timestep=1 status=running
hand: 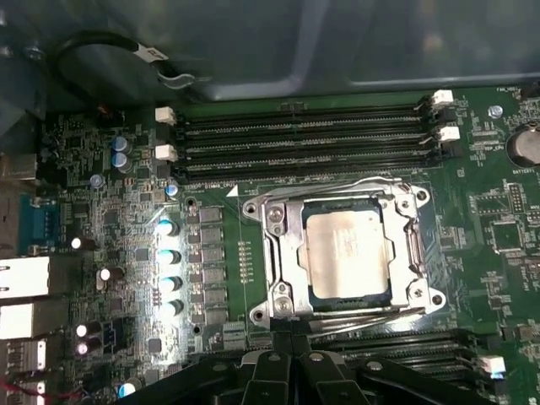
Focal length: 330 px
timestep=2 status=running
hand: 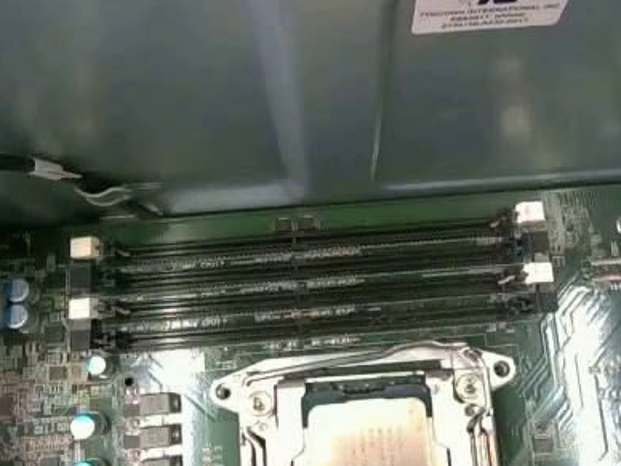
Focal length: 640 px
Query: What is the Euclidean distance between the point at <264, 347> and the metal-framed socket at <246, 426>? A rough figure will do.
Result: 1 inch
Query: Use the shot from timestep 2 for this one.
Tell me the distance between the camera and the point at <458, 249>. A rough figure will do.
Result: 9 inches
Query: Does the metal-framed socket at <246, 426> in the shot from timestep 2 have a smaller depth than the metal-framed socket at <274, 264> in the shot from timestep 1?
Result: No
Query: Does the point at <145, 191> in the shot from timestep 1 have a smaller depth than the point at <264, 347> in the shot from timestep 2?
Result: Yes
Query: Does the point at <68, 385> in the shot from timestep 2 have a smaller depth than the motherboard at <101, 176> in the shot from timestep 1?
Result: No
